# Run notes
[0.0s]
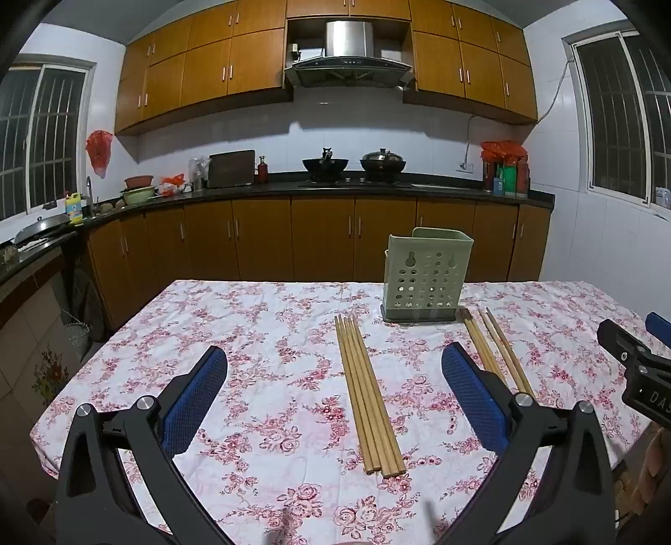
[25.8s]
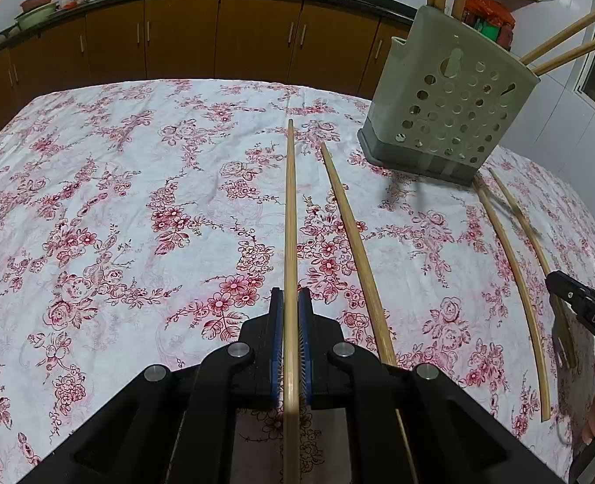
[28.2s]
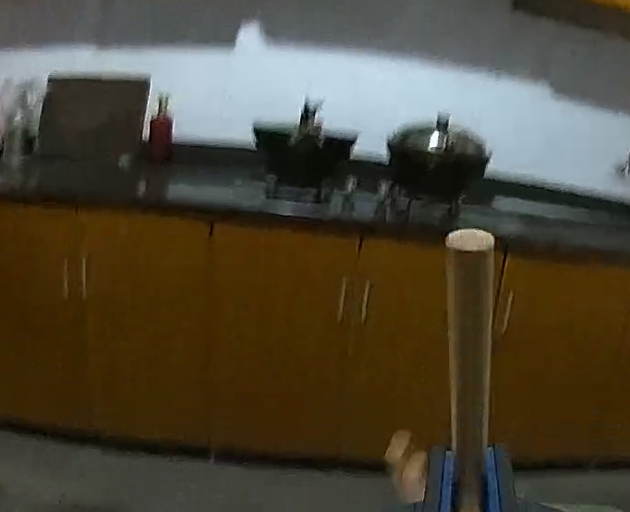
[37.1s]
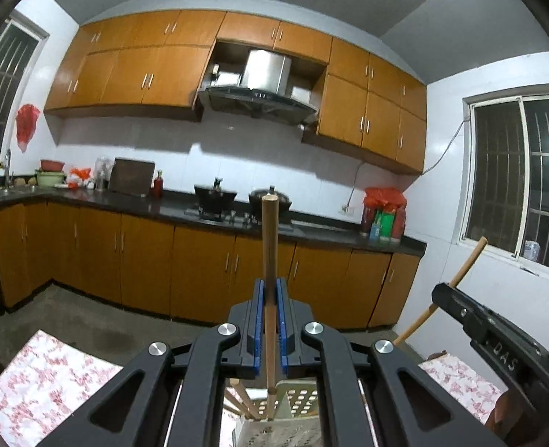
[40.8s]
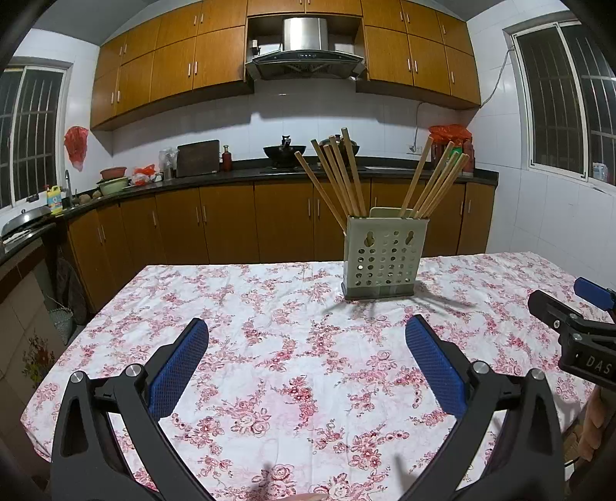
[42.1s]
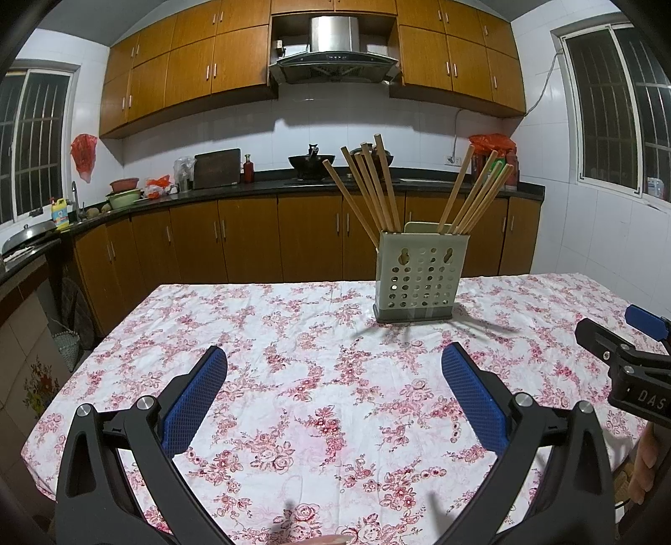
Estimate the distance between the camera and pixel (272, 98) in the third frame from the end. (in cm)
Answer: 136.4
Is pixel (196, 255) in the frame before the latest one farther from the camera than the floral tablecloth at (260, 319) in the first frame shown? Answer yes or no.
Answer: Yes
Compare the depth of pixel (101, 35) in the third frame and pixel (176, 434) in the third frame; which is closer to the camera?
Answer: pixel (176, 434) in the third frame
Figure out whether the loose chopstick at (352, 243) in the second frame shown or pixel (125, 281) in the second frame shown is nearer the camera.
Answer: pixel (125, 281) in the second frame shown
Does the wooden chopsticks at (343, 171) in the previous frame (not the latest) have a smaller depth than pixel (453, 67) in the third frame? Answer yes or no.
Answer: Yes
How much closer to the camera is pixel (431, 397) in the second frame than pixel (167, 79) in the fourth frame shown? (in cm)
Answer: 120.2
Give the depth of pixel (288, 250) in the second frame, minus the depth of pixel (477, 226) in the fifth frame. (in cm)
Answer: -146.8
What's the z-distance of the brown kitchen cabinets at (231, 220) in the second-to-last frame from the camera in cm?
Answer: 152.6
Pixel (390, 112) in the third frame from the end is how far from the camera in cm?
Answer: 160.3
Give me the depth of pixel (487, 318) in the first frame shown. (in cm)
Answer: 40.7
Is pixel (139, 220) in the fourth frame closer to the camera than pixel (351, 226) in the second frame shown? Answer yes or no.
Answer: No
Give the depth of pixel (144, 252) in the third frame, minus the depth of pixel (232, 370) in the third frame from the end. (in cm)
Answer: 138.2
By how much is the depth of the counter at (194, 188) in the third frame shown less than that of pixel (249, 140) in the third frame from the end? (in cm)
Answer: 25.3
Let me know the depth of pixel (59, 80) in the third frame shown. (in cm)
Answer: 186.1
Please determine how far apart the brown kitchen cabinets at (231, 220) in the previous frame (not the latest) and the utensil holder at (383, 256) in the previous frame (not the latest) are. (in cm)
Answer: 133.7
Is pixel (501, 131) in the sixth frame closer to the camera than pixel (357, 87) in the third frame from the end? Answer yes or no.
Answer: No
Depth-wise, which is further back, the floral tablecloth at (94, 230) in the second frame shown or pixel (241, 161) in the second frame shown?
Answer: pixel (241, 161) in the second frame shown
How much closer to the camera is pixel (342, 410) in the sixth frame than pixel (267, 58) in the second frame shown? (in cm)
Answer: 84.3
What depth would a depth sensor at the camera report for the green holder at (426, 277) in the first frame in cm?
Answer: 37.9
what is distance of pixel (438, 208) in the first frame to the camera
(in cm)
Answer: 148.8
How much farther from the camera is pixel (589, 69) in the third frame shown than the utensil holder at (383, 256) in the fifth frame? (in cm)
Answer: 147.0
